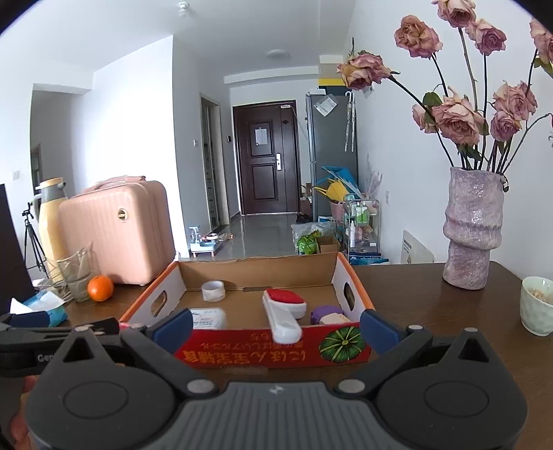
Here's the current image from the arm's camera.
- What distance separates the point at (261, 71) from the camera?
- 12.2 ft.
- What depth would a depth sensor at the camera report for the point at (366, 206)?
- 6.0 ft.
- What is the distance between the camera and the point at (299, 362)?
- 1.0 ft.
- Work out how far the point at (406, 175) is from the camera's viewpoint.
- 4.3 ft.
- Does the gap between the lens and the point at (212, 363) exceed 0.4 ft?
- Yes.
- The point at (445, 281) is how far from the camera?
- 1.6 ft.
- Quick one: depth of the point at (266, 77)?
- 12.4 ft.
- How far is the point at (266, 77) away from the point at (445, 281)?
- 14.9 ft.
